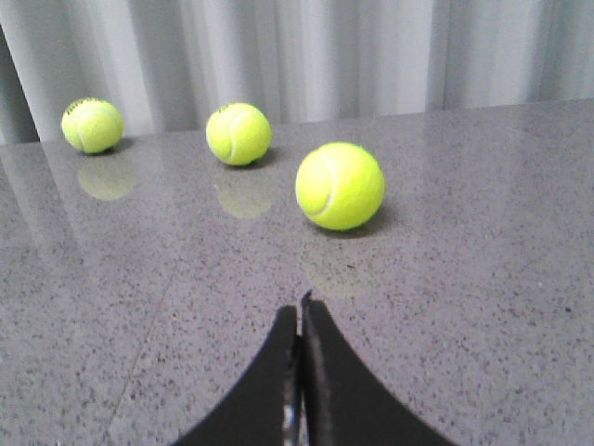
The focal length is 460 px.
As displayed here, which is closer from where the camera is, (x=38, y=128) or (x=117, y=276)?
(x=117, y=276)

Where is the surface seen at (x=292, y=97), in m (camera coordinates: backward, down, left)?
(-0.639, -0.161, 0.002)

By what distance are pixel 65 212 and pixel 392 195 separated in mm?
295

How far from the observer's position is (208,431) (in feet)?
0.21

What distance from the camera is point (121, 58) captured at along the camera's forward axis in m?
0.60

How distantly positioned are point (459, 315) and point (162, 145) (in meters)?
0.44

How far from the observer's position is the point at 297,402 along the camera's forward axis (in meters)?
0.08

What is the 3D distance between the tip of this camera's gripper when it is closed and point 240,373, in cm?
12.8

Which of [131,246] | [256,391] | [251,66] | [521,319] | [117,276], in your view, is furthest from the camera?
[251,66]

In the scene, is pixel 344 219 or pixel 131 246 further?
pixel 131 246

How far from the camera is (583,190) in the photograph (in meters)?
0.38

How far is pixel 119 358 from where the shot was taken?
0.809ft

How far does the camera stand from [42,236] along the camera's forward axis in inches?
15.02

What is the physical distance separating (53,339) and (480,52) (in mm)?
593

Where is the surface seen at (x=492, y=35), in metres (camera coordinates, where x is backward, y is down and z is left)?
(-0.602, -0.230, -0.259)

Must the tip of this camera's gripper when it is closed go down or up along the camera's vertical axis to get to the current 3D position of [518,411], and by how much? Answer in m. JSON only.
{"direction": "down", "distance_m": 0.054}

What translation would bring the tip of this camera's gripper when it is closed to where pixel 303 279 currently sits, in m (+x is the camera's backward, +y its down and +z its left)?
(-0.181, 0.012, -0.003)

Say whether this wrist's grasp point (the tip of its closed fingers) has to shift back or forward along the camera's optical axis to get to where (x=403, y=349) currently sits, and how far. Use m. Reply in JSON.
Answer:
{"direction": "forward", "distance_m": 0.120}

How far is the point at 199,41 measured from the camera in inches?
23.63

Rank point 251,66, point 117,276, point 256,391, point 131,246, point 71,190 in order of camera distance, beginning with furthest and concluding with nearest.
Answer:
point 251,66 > point 71,190 > point 131,246 > point 117,276 > point 256,391

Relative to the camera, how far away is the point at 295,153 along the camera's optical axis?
0.52 meters

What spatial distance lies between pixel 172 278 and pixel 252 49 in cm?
39.6

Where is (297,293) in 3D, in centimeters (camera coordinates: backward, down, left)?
(-28.5, 5.0, -0.2)

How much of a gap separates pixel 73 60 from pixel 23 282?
0.39m

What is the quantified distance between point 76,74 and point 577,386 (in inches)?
25.17

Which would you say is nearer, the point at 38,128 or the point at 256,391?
the point at 256,391

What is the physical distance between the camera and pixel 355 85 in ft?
2.10
